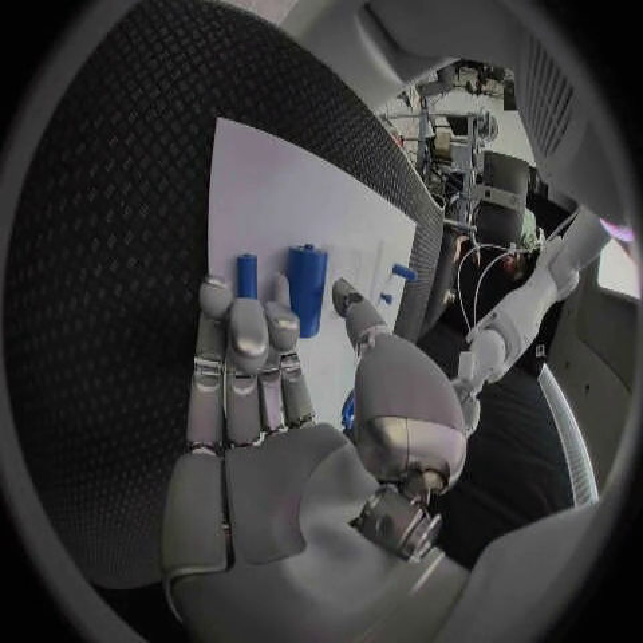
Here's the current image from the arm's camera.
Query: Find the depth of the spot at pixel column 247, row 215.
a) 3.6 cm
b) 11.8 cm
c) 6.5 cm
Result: b
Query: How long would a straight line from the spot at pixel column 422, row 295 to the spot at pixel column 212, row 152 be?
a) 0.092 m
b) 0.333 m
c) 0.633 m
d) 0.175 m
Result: c
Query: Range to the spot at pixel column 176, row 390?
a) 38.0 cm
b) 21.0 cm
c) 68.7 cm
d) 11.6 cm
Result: d
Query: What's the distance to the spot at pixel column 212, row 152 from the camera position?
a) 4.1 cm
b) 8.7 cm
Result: b
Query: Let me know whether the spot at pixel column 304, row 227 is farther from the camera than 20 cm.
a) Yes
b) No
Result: b
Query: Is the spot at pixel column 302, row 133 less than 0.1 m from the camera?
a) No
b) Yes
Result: a
